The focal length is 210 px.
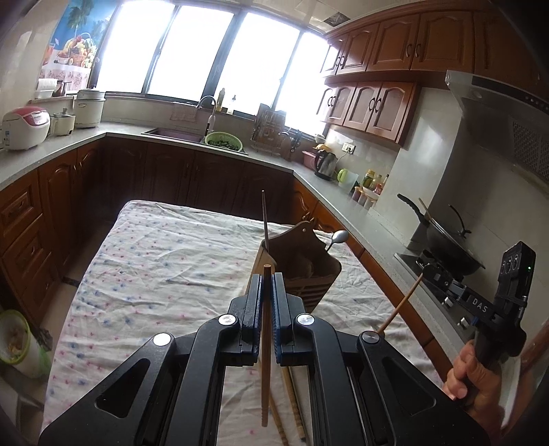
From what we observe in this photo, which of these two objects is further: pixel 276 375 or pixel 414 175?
pixel 414 175

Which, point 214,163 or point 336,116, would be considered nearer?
point 214,163

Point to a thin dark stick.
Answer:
(265, 220)

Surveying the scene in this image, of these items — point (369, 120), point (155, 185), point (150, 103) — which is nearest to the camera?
point (369, 120)

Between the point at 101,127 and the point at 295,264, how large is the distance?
5.733 ft

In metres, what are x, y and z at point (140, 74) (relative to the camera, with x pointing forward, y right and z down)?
(1.451, -1.249, -1.518)

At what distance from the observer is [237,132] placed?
1.810 metres

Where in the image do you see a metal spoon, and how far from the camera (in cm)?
(338, 236), 39.8 cm

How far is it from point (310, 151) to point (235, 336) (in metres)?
2.172

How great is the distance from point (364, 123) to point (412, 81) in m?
0.490

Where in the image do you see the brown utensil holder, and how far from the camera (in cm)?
(305, 271), 34.8 cm

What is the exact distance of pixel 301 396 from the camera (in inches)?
9.96

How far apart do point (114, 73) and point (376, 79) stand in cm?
241.2

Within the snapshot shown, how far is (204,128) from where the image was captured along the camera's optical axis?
1.726 meters

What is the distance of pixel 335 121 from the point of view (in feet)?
5.120

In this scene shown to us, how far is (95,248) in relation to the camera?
1.131m

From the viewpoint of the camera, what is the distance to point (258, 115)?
166.5 cm

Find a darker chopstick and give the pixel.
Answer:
(265, 360)

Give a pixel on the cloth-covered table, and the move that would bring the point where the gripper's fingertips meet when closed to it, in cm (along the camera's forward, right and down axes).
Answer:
[154,261], offset (28.0, -23.6, 4.3)

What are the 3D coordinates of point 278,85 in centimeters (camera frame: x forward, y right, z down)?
(184.7, 14.4, -144.3)

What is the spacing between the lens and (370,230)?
2.982 feet

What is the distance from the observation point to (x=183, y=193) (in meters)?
1.464
